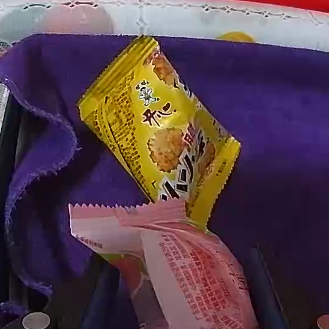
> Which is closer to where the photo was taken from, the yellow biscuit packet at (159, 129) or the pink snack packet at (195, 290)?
the pink snack packet
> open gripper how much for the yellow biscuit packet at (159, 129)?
around 4.6 cm
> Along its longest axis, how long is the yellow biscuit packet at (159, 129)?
around 8.3 cm
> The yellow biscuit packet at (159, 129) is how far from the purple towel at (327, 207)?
around 11.0 cm
